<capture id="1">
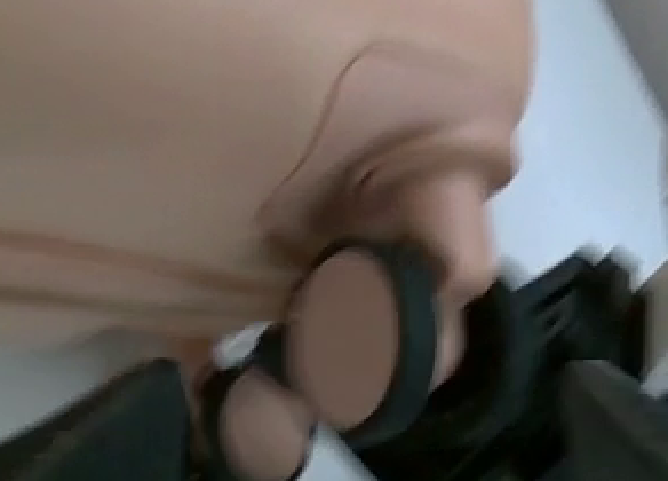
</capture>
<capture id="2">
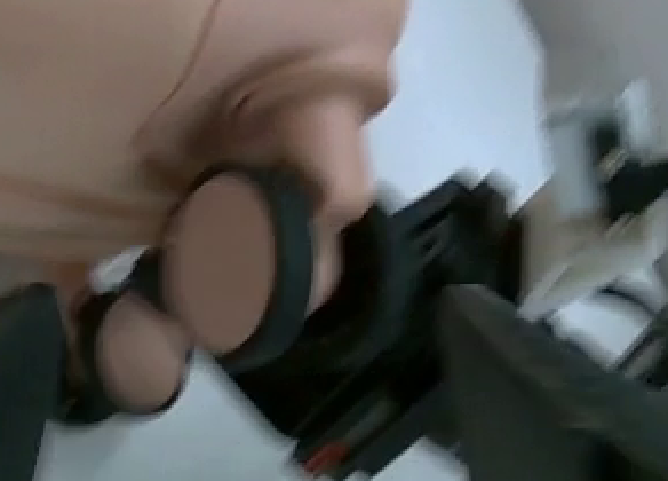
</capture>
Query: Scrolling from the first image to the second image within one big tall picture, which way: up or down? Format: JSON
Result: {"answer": "down"}
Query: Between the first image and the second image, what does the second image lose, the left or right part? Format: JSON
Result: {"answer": "left"}
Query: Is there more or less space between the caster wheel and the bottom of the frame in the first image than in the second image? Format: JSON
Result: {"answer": "less"}
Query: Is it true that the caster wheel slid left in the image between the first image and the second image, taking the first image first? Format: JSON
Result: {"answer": "yes"}
